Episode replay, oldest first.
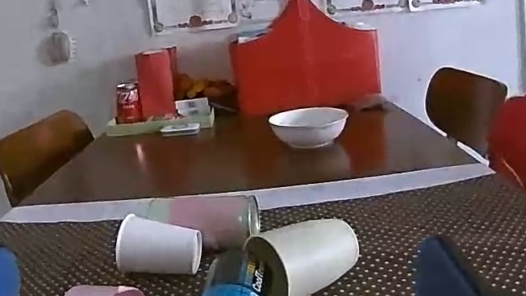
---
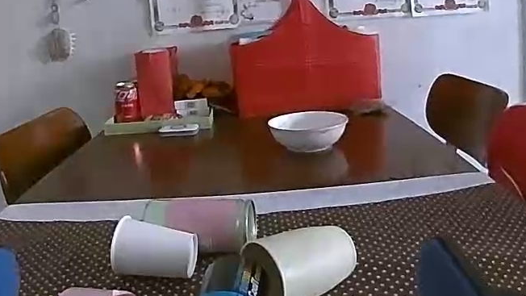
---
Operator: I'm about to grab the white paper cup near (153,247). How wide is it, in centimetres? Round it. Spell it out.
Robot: six centimetres
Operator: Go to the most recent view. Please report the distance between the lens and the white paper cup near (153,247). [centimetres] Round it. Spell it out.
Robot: fifty-five centimetres
